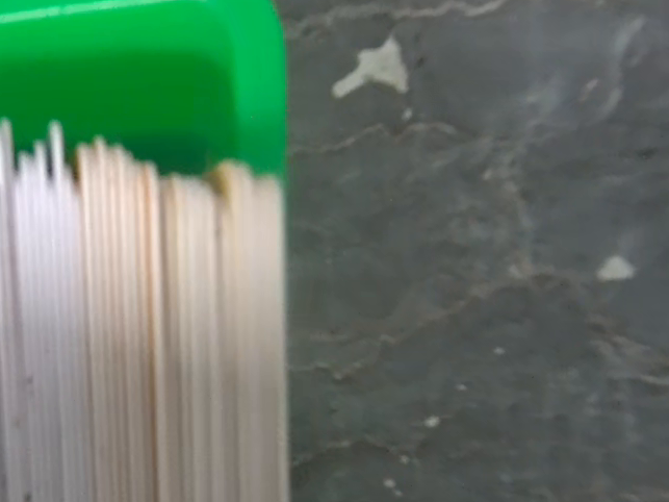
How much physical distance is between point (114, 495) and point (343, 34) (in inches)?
3.20

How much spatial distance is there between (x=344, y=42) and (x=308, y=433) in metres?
0.06

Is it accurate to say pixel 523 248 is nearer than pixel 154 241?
No

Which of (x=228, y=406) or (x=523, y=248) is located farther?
(x=523, y=248)

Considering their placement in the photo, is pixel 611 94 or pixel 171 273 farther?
pixel 611 94

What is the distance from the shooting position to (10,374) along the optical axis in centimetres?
6.6

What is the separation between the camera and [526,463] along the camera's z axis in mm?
123

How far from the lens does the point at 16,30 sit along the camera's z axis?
0.08 m

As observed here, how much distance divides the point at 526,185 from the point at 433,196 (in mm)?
13

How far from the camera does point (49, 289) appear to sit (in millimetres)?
67

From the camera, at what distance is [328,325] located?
4.77 inches

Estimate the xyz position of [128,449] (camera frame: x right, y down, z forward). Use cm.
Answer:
(-2.1, 1.9, 6.7)

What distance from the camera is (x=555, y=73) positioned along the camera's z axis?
0.411 ft

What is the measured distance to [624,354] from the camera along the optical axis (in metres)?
0.12

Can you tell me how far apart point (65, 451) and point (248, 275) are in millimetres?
25

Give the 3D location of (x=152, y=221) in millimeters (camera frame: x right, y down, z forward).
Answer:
(-18, -3, 68)

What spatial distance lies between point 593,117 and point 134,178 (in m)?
0.08

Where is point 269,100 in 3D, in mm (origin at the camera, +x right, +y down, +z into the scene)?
(-8, -15, 81)

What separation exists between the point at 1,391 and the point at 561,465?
0.09 metres

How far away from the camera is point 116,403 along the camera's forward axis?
67 millimetres

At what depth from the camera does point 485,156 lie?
0.407 ft
